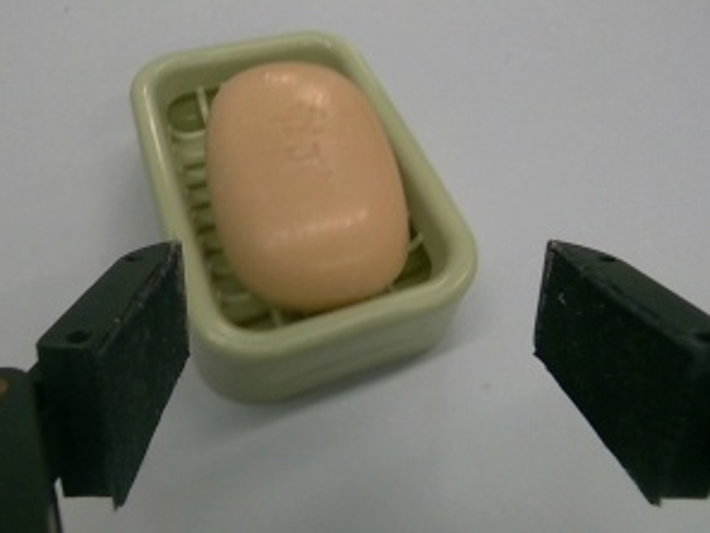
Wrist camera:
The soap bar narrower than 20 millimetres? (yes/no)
no

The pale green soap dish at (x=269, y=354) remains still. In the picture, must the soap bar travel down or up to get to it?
down

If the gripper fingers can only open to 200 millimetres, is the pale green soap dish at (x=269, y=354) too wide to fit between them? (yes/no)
no

